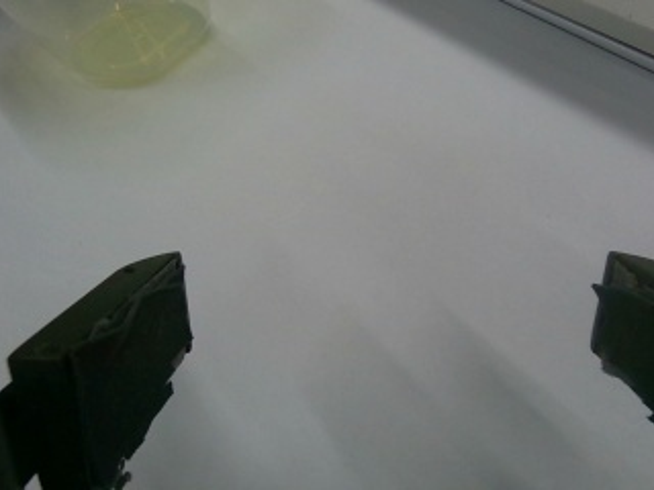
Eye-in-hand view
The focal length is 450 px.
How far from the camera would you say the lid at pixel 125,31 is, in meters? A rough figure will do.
About 0.24 m
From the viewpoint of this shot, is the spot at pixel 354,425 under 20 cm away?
Yes
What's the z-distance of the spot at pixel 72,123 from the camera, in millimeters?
About 203 mm
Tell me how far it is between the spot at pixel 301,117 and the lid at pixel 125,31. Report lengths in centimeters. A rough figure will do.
About 12 cm
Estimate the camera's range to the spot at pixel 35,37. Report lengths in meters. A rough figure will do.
About 0.24 m
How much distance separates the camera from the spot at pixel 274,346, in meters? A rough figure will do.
About 0.14 m
